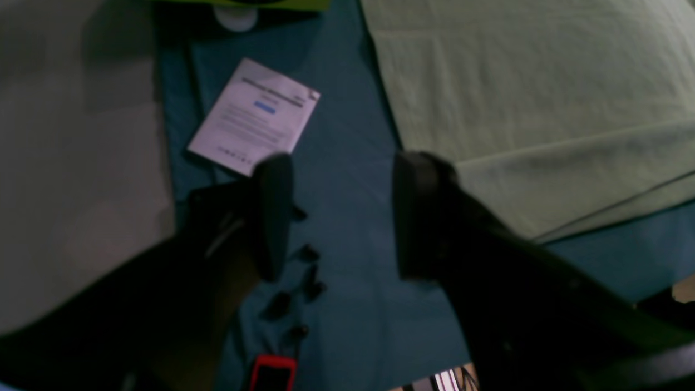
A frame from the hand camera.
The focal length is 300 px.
What's the depth of the spot at pixel (185,69) in this frame?
The picture puts the spot at pixel (185,69) at a depth of 25.0 cm.
In this picture, how far from the camera is the spot at pixel (447,325)?
The distance from the camera to the spot at pixel (447,325) comes out to 24.2 cm.
How far does the camera sit from the spot at pixel (611,60)?
The spot at pixel (611,60) is at a depth of 32.1 cm.
What distance is the spot at pixel (527,162) from the camera at?
From where the picture was taken, the spot at pixel (527,162) is about 28.0 cm away.
How far does the spot at pixel (379,208) lie from the point of view of this shot?
Seen from the camera, the spot at pixel (379,208) lies at a depth of 25.2 cm.
What's the distance from my viewpoint to the spot at pixel (301,96)?
Measured from the camera, the spot at pixel (301,96) is 25.8 cm away.
What's the depth to the spot at pixel (195,180)?
The distance between the lens and the spot at pixel (195,180) is 23.4 cm.
Not the pixel distance, the real one: how far is the spot at pixel (379,208) from the spot at pixel (195,180)?
The spot at pixel (195,180) lies at a distance from the spot at pixel (379,208) of about 14.7 cm.
